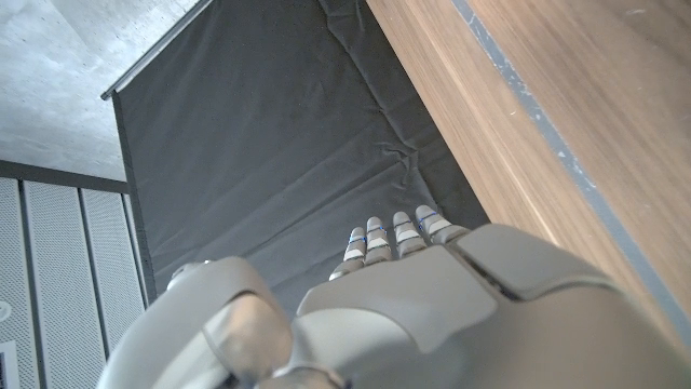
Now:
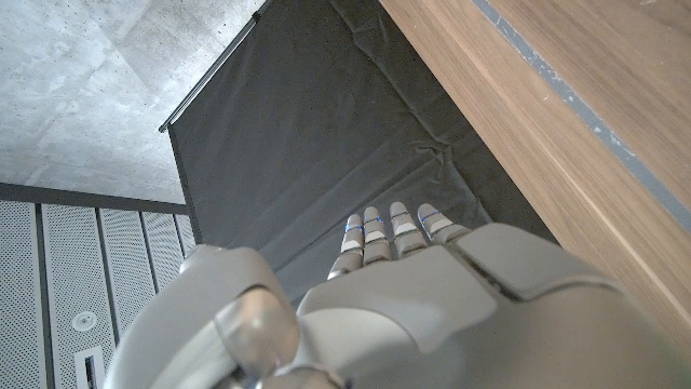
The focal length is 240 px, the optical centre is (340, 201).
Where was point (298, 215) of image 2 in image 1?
[254, 209]
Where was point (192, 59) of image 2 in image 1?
[145, 20]
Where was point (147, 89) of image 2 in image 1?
[87, 46]
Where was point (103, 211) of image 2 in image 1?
[28, 184]
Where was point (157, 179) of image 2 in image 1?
[101, 154]
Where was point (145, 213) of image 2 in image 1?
[85, 190]
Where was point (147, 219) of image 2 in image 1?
[88, 198]
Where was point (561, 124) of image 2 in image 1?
[526, 143]
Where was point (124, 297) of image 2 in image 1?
[51, 285]
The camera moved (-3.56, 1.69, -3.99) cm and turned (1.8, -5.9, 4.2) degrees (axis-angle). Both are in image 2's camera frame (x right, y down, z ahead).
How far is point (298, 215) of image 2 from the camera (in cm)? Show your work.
Same point in image 1: (254, 209)
Lens distortion: small
Corrected for the turn = (254, 209) rotated by (-1.8, 5.9, -4.2) degrees = (282, 221)
Parallax in x = 282 - 298 = -16 px
Pixels from centre = 282 - 340 = -58 px
Depth = (focal length * move right - pixels from centre * move ahead) / parallax = (240 * (-3.56) - (-58) * (-3.99)) / (-16) = (-854.4 - 231.42) / (-16) = -1085.82 / (-16) = 67.9 cm
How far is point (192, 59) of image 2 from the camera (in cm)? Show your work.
Same point in image 1: (145, 20)
Lens distortion: small, but non-square pixels can throw off triangulation
Estimated depth ~ 94.6 cm
